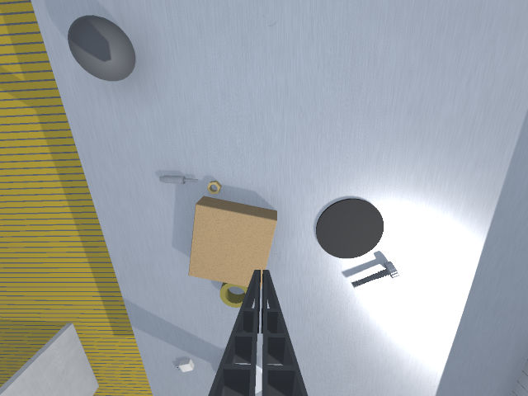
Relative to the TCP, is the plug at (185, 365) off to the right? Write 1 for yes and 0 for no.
0
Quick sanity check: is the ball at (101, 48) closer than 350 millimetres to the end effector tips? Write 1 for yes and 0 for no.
1
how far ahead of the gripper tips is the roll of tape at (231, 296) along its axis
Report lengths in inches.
6.8 inches.
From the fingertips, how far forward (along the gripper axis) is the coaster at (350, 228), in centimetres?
17.6 centimetres.
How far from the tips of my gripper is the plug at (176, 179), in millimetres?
217 millimetres.
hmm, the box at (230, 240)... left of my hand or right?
Left.
